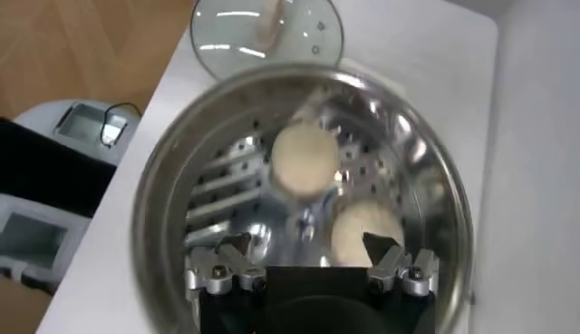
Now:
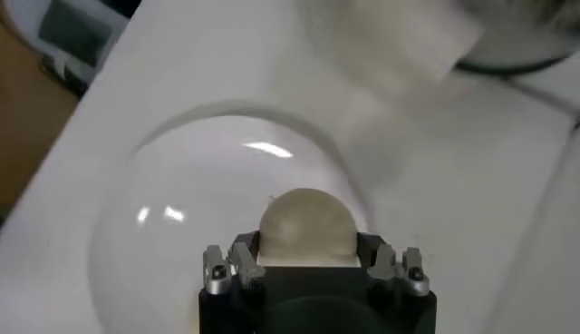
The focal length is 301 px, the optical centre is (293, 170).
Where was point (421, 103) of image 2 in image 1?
hidden
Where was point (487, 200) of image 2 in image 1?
out of view
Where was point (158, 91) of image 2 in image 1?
out of view
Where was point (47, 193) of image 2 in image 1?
out of view
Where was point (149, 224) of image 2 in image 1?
out of view
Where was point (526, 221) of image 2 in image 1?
out of view
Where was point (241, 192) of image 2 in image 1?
out of view
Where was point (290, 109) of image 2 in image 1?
out of view
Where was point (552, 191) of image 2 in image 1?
out of view
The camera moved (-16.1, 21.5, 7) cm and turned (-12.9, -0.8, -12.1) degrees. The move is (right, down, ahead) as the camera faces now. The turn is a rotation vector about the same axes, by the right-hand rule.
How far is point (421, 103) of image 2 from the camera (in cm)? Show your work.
Match in image 1: hidden, so can't triangulate
Depth by eye ≈ 41.3 cm
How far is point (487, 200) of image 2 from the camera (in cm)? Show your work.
Match in image 1: out of view, so can't triangulate
Depth by eye ≈ 43.3 cm
